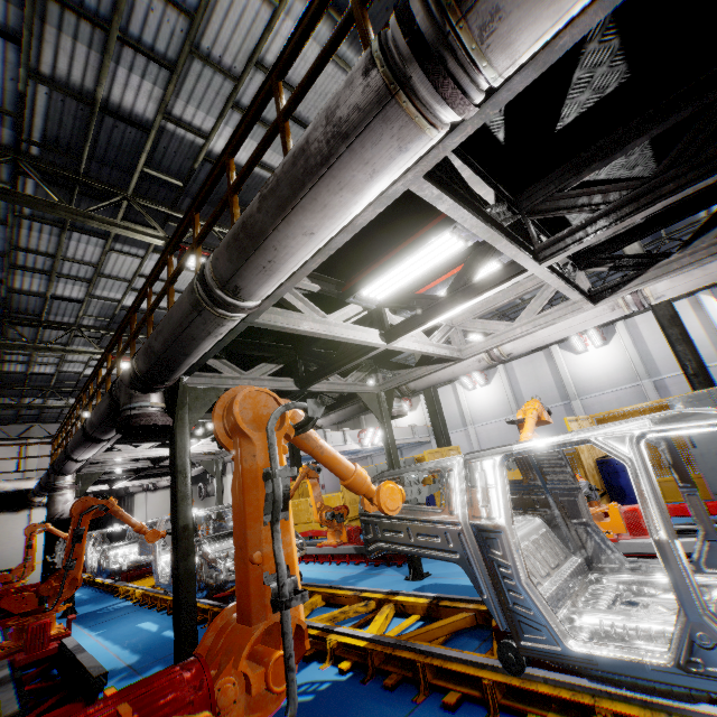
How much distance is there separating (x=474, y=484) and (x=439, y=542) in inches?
22.5

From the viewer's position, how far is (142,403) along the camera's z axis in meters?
4.17

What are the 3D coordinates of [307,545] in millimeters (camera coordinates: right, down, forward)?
(-1490, 5451, 10477)

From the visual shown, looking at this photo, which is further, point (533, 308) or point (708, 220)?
point (533, 308)

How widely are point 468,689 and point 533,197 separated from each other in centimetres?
439

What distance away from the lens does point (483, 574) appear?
267cm

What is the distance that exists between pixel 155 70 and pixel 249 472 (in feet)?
25.7

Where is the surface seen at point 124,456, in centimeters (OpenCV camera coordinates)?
(-593, 249, 910)

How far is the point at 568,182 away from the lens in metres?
3.29

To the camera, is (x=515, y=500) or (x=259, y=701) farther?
(x=515, y=500)

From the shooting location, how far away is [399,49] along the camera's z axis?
4.69 feet

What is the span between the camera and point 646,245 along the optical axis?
623 inches

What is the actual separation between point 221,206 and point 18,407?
20.2 meters

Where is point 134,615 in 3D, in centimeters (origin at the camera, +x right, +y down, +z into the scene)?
(-477, 548, 764)

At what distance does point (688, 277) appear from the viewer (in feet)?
14.0

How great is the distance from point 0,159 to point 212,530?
31.2ft

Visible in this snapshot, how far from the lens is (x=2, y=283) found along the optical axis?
10.6m

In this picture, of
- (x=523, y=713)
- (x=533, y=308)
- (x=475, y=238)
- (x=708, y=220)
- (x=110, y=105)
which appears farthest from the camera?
(x=110, y=105)

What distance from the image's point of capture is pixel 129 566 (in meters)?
11.1

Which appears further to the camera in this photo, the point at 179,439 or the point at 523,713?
the point at 179,439

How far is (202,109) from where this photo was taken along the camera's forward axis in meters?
7.07

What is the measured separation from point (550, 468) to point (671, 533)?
1.98 metres

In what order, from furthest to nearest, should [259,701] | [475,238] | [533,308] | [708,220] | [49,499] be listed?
[49,499] > [533,308] > [708,220] > [475,238] > [259,701]
